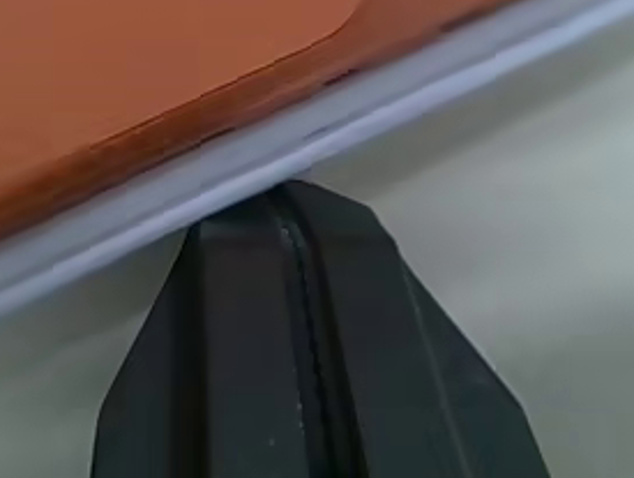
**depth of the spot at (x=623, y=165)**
Around 11.1 cm.

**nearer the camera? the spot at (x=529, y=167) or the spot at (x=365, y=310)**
The spot at (x=365, y=310).

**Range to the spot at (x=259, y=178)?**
Around 8.1 cm.

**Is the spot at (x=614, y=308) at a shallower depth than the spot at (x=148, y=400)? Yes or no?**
No.

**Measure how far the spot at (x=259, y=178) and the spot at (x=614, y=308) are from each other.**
Around 5.1 cm.

